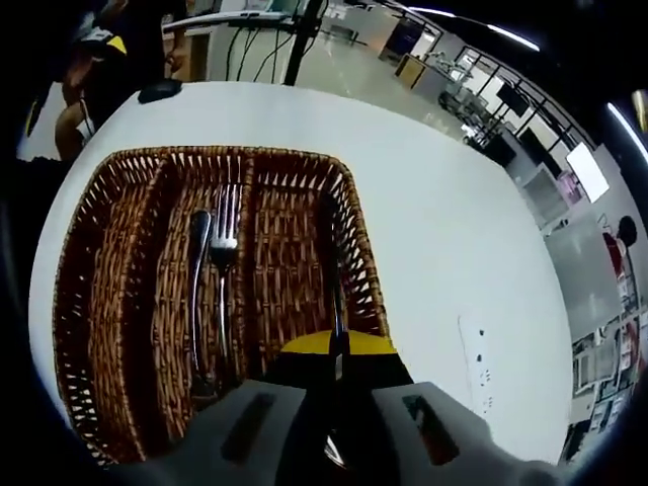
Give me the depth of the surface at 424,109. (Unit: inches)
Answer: 126.5 inches.
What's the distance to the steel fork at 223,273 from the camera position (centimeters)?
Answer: 14.4 centimeters.
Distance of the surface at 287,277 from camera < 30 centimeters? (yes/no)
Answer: Yes.
